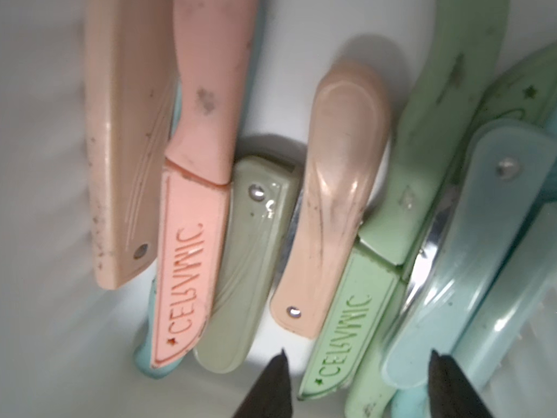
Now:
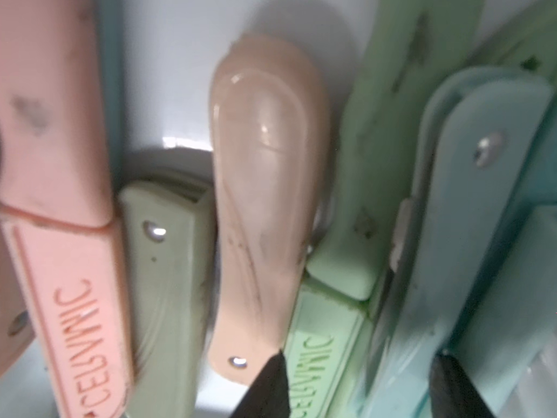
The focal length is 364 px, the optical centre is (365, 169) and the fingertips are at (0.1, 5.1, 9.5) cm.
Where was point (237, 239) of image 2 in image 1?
[314, 203]
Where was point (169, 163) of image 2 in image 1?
[266, 146]
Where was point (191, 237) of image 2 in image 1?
[283, 198]
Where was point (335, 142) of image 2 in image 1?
[394, 135]
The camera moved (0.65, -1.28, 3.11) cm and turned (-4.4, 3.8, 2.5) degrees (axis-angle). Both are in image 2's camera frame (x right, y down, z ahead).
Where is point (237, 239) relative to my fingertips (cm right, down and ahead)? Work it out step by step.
In image 1: (314, 203)
Lens distortion: small
With the camera's turn undone = (314, 203) rotated by (4.4, -3.8, -2.5) degrees = (290, 178)
Parallax in y = 178 − 239 = -61 px
Pixels from centre = 178 − 169 = 9 px
Depth = (focal length × move down − pixels from centre × move ahead) / parallax = (364 × (-1.28) − 9 × 3.11) / (-61) = (-465.92 − 27.99) / (-61) = -493.91 / (-61) = 8.1 cm
Right of the camera = (x − centre x) × depth / focal length = (237 − 365) × 8.1 / 364 = -2.8 cm
Down from the camera = (y − centre y) × depth / focal length = (239 − 169) × 8.1 / 364 = 1.6 cm
Offset = (right, down, depth) − fingertips = (-2.8, 1.6, 8.1) − (0.1, 5.1, 9.5) = (-2.9, -3.5, -1.4) cm
Would the fingertips close on that exact spot? no
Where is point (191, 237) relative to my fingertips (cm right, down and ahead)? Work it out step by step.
In image 1: (283, 198)
Lens distortion: small
With the camera's turn undone = (283, 198) rotated by (4.4, -3.8, -2.5) degrees = (258, 174)
Parallax in x = 258 − 191 = 67 px
Pixels from centre = 258 − 365 = -107 px
Depth = (focal length × move right − pixels from centre × move ahead) / parallax = (364 × 0.65 − (-107) × 3.11) / 67 = (236.6 − (-332.77)) / 67 = 569.37 / 67 = 8.5 cm
Right of the camera = (x − centre x) × depth / focal length = (191 − 365) × 8.5 / 364 = -4.1 cm
Down from the camera = (y − centre y) × depth / focal length = (237 − 169) × 8.5 / 364 = 1.6 cm
Offset = (right, down, depth) − fingertips = (-4.1, 1.6, 8.5) − (0.1, 5.1, 9.5) = (-4.2, -3.5, -1.0) cm
Would the fingertips close on that exact spot? no
